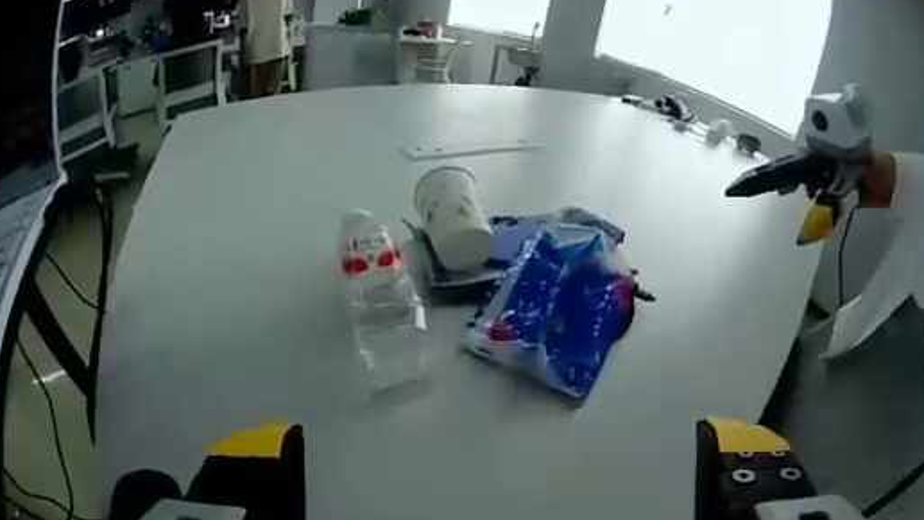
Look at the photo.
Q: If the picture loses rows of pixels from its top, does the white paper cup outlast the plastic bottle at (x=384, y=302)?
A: no
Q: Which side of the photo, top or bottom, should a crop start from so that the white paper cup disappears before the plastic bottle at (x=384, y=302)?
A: top
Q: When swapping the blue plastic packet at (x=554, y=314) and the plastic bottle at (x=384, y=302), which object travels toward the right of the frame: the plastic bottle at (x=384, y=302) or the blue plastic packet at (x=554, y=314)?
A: the plastic bottle
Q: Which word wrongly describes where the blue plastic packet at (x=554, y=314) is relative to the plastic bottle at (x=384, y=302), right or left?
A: left
